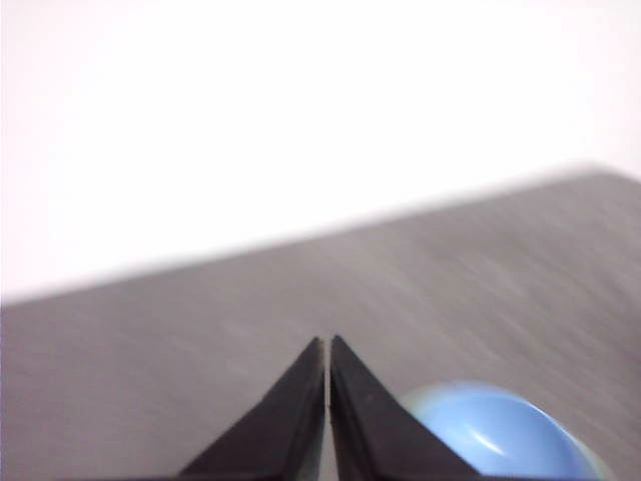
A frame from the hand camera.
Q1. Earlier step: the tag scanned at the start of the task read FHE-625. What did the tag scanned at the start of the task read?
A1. The tag read FHE-625.

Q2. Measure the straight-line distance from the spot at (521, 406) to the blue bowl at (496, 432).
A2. 3.4cm

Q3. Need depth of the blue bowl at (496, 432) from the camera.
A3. 42.8cm

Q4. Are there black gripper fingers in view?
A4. Yes, at the bottom edge.

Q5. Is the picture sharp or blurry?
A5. Blurry, with an overexposed background.

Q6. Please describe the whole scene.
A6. A plain grey-brown surface fills the lower part of the view, with a bright white area above it. A round blue object with a pale greenish edge is partly visible at the bottom right, next to dark pointed gripper fingers.

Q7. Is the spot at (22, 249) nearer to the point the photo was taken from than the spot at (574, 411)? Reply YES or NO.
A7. NO

